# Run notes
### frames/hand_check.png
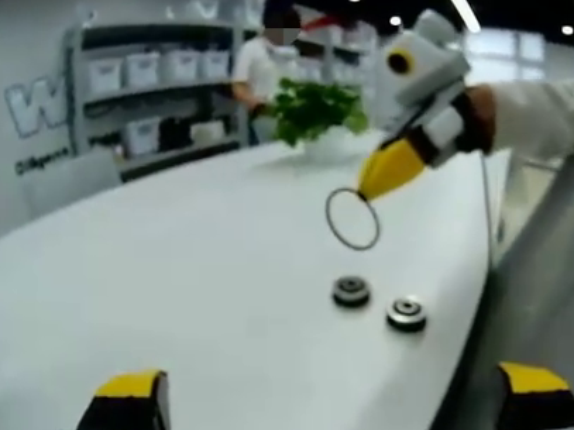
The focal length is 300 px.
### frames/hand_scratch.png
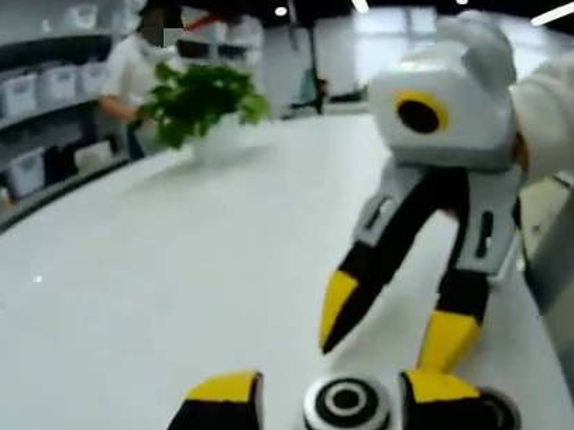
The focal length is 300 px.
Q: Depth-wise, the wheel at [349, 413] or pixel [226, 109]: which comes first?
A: wheel at [349, 413]
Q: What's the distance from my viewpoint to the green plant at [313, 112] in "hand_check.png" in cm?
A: 91.1
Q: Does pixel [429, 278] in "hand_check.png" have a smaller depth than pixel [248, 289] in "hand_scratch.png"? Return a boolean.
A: false
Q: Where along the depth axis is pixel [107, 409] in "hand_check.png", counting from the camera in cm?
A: 6.8
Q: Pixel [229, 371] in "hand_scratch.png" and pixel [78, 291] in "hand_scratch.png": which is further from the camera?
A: pixel [78, 291] in "hand_scratch.png"
